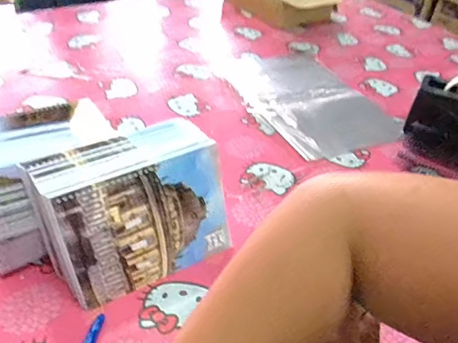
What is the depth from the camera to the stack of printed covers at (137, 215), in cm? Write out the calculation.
Edge pixels: (42, 238), (220, 178)
Actual span across the view: about 22.2 cm
Span in the image = sqrt((220 - 42)^2 + (238 - 178)^2) = 188 px
Focal length: about 430 px
Depth = focal length * actual span / span in the image = 430 * 22.2 / 188 = 50.8 cm
